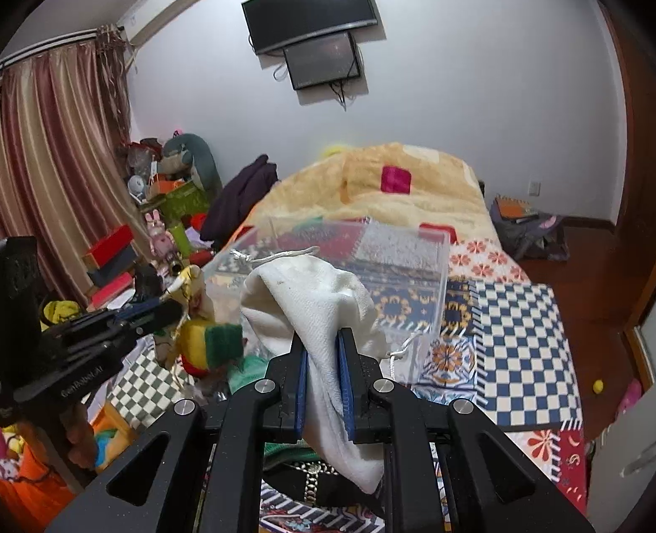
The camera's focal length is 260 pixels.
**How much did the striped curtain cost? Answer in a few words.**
Can't tell from the photo.

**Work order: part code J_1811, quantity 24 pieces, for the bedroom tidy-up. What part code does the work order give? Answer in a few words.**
J_1811

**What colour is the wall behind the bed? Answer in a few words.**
White or pale grey.

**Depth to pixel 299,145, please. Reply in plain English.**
Pixel 299,145 appears at a camera distance of 150.7 cm.

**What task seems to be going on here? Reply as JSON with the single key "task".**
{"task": "holding a piece of white fabric with a gripper over a clear plastic container"}

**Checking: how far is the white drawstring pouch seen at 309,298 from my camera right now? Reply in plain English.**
The scene depth at the white drawstring pouch seen at 309,298 is 10.8 cm.

